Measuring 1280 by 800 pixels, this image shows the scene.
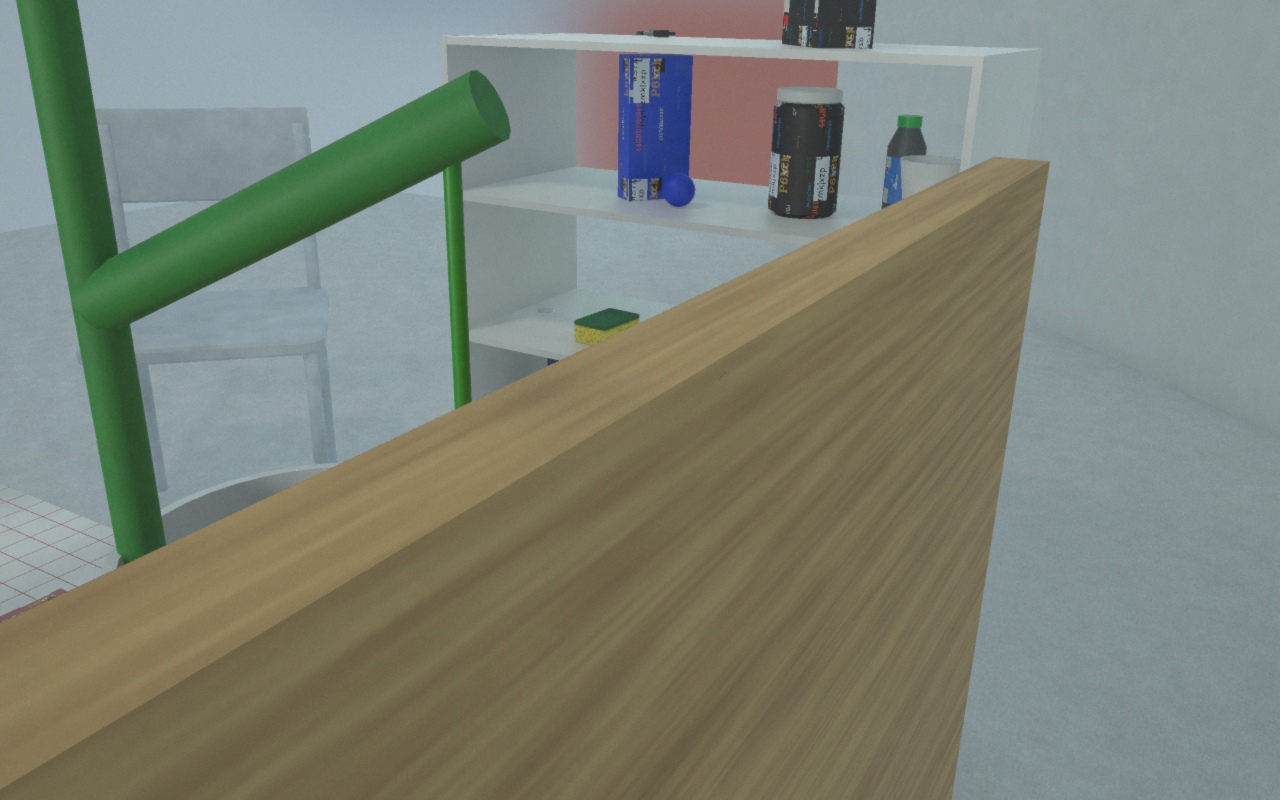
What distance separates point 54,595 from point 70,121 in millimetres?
520

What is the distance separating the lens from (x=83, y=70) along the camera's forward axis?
0.676ft

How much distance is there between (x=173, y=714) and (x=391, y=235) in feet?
16.948

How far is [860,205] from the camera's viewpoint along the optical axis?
4.546 feet

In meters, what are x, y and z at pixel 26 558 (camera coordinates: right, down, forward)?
(-0.428, 0.111, 0.725)

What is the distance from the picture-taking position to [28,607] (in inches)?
24.34

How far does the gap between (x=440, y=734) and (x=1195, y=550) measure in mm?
2434

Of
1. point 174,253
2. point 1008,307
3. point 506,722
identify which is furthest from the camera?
point 1008,307

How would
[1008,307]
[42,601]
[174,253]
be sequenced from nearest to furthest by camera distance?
[174,253] → [1008,307] → [42,601]

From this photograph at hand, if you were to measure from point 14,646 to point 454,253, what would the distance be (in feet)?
0.413

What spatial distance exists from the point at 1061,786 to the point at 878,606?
1459mm

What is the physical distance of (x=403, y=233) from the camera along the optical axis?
5.094 meters

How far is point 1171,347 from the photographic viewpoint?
10.431 feet

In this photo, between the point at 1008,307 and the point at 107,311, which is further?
the point at 1008,307

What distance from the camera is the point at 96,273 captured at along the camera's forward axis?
0.708ft

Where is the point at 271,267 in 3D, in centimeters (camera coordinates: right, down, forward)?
(-156.2, -56.2, 440.3)

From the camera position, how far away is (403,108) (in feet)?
0.630

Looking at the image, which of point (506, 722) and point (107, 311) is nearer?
point (506, 722)

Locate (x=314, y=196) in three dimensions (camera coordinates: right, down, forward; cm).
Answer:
(-6.2, -3.9, 19.7)

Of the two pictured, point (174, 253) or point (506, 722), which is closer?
point (506, 722)

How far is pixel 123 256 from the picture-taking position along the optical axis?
0.702ft

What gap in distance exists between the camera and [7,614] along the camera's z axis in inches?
24.05

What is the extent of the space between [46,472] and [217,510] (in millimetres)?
2563
